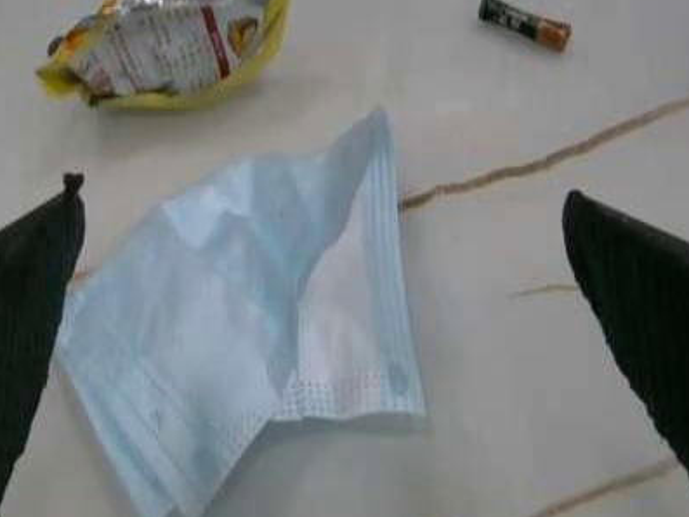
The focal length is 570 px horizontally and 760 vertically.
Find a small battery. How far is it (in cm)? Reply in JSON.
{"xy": [552, 33], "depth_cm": 26.8}
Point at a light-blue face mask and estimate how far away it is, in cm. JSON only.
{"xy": [247, 307], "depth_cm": 19.1}
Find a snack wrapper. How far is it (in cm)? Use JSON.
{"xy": [183, 39], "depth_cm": 24.7}
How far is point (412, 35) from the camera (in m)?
0.299
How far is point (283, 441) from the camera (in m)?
0.176
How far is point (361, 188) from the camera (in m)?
0.217
